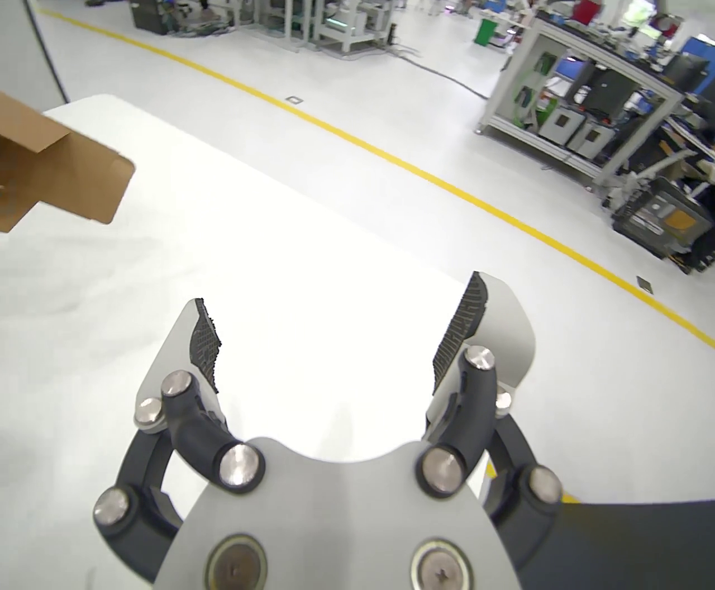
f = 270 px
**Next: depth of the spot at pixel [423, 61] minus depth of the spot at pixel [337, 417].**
3.14 meters

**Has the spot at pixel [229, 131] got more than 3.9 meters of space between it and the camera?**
no

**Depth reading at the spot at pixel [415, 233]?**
1.50 meters

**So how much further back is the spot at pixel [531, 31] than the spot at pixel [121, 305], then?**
1.49 meters

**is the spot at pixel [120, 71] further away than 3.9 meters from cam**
no

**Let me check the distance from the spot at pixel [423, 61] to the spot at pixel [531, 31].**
1.98 meters

